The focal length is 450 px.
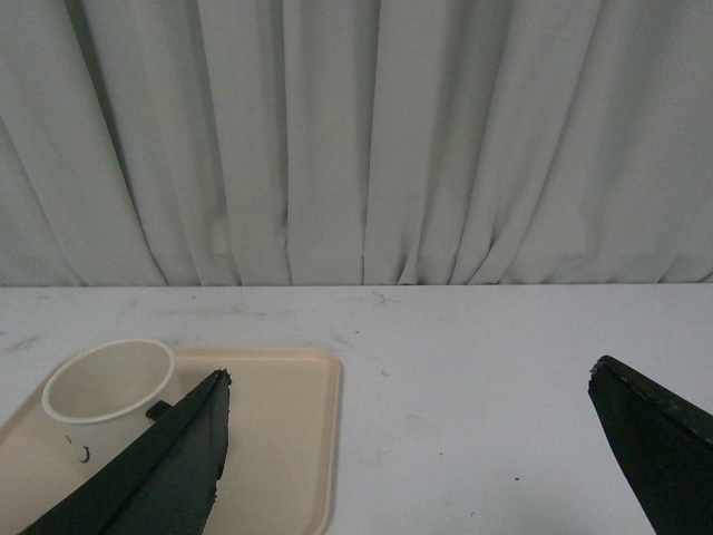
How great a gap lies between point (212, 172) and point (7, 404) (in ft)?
1.06

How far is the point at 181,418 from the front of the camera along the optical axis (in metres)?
0.08

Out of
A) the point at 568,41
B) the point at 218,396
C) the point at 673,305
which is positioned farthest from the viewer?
the point at 673,305

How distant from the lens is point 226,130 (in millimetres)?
486

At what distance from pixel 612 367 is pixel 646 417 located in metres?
0.01

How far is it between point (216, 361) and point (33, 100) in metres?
0.34

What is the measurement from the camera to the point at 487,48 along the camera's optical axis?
1.500 feet

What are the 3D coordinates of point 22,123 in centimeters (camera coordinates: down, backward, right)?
(-16.3, -47.8, -36.4)

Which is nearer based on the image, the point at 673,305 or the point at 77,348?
the point at 77,348

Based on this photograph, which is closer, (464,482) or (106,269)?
(464,482)

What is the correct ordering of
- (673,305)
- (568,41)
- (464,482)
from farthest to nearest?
(673,305)
(568,41)
(464,482)

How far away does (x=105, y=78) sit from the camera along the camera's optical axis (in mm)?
472

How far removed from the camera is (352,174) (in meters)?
0.52

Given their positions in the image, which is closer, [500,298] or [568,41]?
[568,41]

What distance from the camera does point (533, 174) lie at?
1.668ft

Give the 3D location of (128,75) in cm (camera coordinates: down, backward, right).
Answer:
(-21.0, -46.7, -24.3)

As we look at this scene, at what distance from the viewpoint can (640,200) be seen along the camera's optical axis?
536 millimetres

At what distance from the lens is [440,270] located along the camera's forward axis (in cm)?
61.5

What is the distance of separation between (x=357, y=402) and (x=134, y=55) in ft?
1.39

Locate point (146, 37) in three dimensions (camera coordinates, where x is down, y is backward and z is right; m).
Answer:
(-0.228, -0.425, -0.204)

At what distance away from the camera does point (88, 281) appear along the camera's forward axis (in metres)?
0.63

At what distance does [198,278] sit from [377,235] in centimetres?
26.5

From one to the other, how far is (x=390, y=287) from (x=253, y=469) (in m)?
0.33
